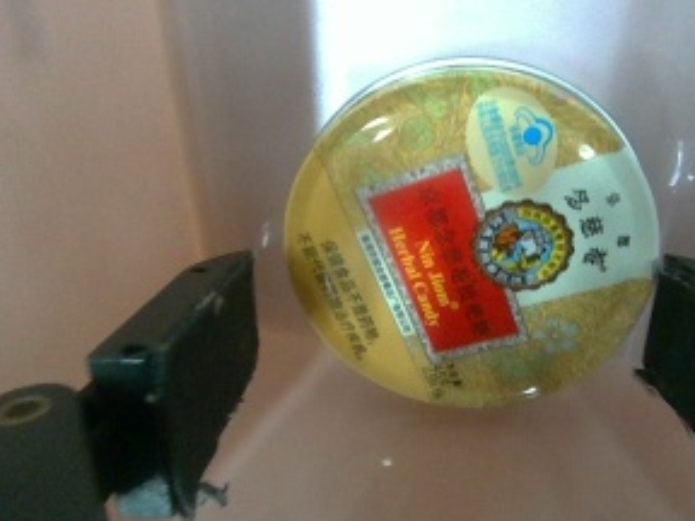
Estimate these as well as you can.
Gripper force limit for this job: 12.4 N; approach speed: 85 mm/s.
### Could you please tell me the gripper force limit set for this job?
12.4 N

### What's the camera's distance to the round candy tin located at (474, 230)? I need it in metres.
0.094 metres

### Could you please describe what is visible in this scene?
A round, shiny tin labelled "Nin Jiom Herbal Candy" is sitting in what looks like a pale, pinkish container or bin. Its gold lid has a red label, a decorative round emblem and Chinese writing. Dark gripper fingers are visible at the left and right edges of the photo.

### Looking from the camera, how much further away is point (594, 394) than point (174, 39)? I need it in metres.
0.020 metres

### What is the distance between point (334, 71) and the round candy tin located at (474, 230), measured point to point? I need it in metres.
0.045 metres

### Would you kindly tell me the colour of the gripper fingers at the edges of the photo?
The gripper fingers are black.

